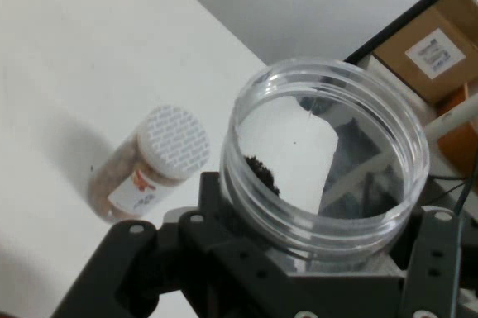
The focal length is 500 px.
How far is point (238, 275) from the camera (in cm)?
10.8
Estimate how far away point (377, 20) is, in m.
1.09
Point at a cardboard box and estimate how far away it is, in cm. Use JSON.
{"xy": [431, 54], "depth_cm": 123.5}
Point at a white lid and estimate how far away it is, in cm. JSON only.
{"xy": [174, 144], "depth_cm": 41.7}
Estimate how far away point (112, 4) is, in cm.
64.0
